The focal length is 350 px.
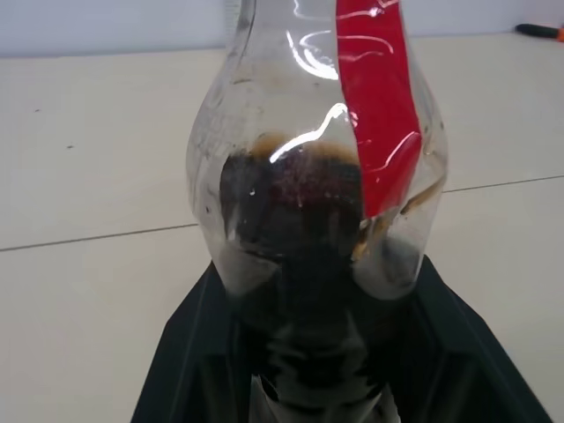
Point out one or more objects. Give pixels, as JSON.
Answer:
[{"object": "drink", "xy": [300, 221]}]

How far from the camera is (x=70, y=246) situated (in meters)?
0.20

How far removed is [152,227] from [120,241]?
19 mm

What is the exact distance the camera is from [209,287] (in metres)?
0.07

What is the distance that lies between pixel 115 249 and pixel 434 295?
6.95 inches

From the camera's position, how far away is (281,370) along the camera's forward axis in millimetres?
65

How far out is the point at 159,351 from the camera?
2.36 inches

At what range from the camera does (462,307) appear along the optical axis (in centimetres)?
6.7

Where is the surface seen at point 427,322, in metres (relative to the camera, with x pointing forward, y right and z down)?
(0.063, 0.027, 0.020)

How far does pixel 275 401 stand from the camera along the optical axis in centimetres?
6.9

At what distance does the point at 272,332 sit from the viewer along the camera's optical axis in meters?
0.06

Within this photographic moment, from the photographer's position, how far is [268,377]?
6.5 cm

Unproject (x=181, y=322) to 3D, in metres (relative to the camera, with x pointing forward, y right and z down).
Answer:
(0.064, -0.019, 0.020)
